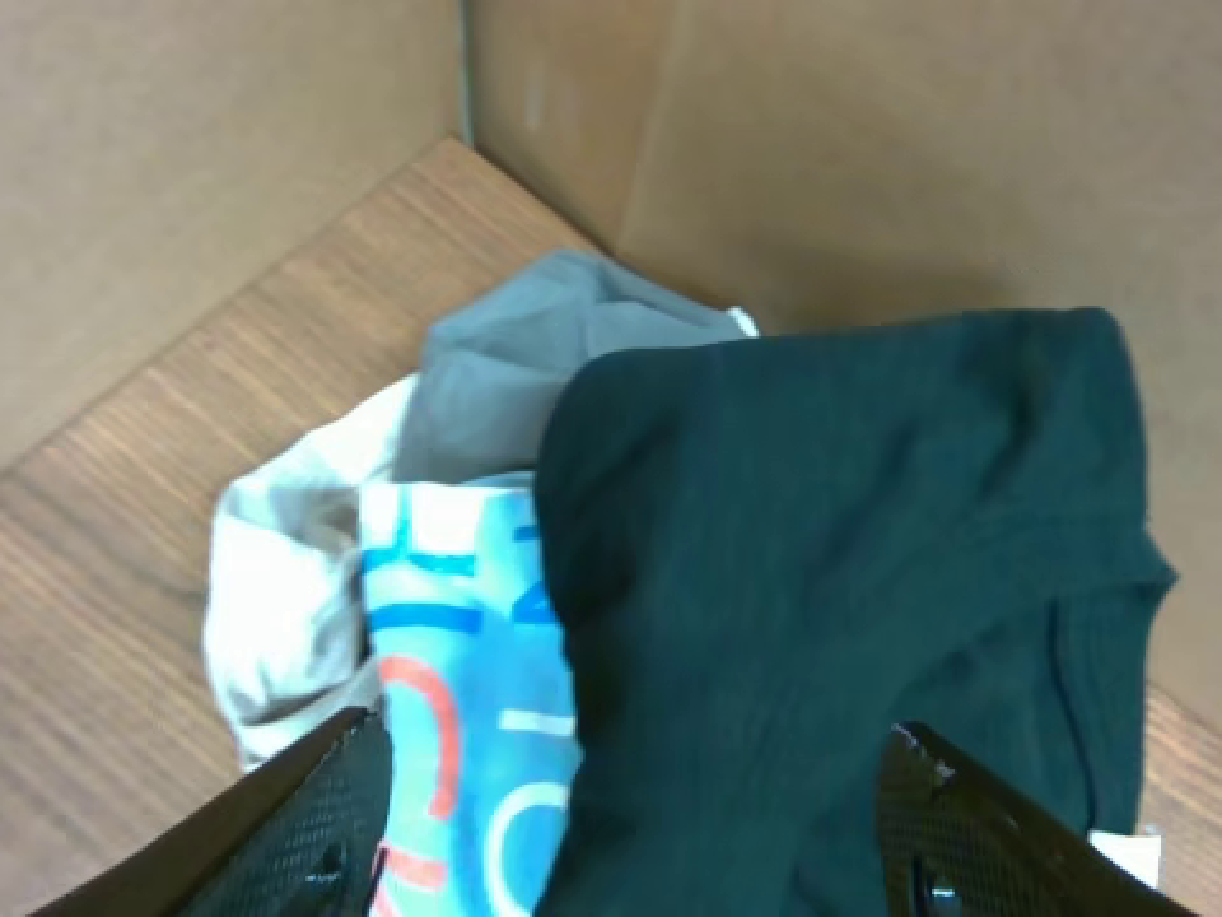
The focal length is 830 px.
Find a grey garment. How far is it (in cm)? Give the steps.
Location: (576, 309)
Edges: (400, 446), (659, 287)
Apparent size = √((659 − 400)² + (446 − 287)²) = 304 px
Physical size ≈ 13.2 cm
Distance = focal length × physical size ÷ apparent size = 830 × 13.2 ÷ 304 = 36.0 cm
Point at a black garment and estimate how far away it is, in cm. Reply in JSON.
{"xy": [854, 559], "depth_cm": 21.5}
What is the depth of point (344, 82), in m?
0.356
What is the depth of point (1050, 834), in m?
0.066
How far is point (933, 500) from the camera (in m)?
0.213
